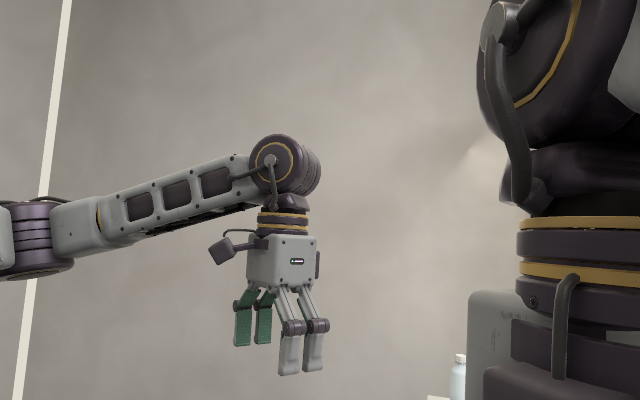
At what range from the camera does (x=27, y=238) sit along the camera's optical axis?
1.832 feet

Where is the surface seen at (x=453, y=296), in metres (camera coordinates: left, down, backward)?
(-0.481, 0.348, -1.492)

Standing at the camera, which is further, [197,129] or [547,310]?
[197,129]

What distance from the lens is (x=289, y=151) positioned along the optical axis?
48.0 cm

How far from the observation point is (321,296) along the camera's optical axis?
5.292 ft

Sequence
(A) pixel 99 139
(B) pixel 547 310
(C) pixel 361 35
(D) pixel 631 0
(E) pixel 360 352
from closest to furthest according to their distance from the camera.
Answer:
(D) pixel 631 0
(B) pixel 547 310
(E) pixel 360 352
(C) pixel 361 35
(A) pixel 99 139

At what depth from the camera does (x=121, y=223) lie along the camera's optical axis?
21.74 inches

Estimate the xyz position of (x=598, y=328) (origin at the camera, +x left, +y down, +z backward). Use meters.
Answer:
(-0.073, 0.034, -0.108)

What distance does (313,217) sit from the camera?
1.655m

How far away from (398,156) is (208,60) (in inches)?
37.79

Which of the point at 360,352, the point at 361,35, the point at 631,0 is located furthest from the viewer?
the point at 361,35

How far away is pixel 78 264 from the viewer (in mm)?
1916

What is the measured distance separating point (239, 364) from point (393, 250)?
30.43 inches

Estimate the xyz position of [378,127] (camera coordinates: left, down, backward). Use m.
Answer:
(-0.230, -0.285, -1.627)

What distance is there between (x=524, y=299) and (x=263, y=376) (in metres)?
1.675

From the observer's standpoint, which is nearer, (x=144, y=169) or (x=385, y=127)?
(x=385, y=127)

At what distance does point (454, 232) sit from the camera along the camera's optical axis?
1514mm

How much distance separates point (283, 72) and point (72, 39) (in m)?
1.155

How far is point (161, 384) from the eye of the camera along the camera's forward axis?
5.727 feet

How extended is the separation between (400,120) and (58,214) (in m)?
1.279

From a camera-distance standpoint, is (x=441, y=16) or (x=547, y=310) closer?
(x=547, y=310)

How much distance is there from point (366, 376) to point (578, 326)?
1.559 meters

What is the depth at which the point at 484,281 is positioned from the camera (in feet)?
4.826
